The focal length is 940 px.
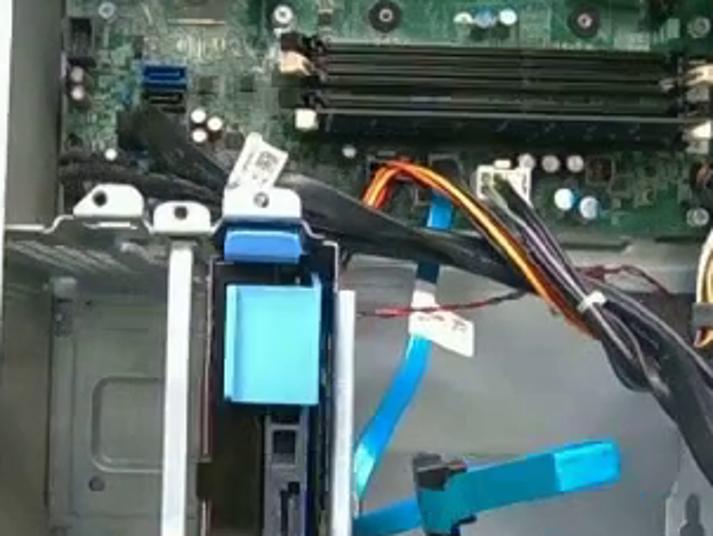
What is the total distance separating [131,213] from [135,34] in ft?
0.54

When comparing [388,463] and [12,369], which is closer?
[12,369]

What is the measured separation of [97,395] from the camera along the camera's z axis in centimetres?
34.1

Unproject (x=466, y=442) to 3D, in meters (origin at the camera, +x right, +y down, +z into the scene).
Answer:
(0.041, 0.066, 0.357)

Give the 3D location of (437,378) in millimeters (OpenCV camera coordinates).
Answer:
(30, 42, 358)

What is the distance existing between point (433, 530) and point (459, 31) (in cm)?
18.9

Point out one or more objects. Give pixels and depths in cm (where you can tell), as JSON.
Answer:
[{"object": "metal cage", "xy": [175, 468], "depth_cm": 19.4}, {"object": "disk", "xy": [275, 518], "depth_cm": 19.7}, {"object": "blue cable", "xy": [487, 487]}]

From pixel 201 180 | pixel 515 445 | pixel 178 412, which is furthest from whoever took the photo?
pixel 515 445

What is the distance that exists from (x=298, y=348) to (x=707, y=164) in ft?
0.70

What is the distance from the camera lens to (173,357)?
197 millimetres

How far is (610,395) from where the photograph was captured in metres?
0.36

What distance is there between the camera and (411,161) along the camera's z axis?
0.33 meters

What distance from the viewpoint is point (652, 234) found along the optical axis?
1.161ft

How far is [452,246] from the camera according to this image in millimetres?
292

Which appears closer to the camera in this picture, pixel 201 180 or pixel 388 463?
pixel 201 180

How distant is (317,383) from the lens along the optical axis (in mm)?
200

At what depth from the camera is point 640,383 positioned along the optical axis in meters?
0.29

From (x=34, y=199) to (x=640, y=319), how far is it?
7.52 inches
